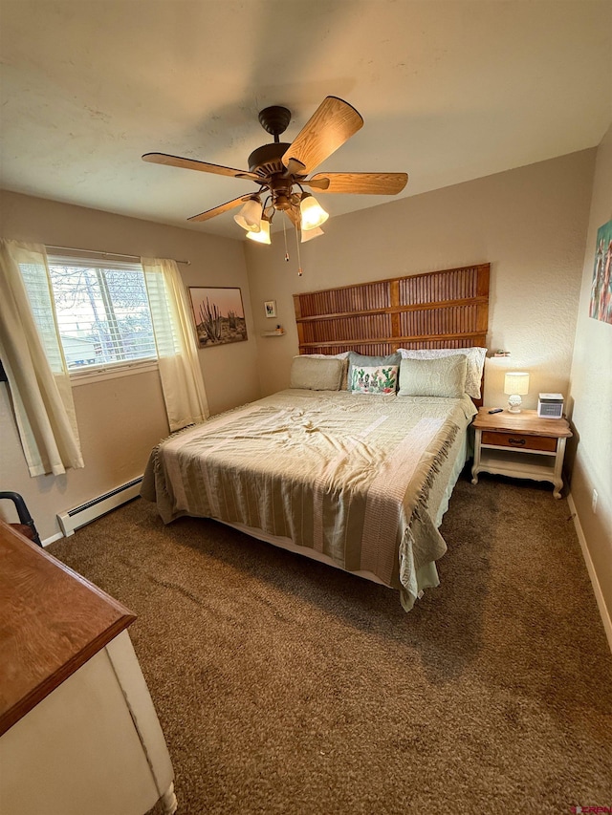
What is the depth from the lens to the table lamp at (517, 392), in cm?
252.3
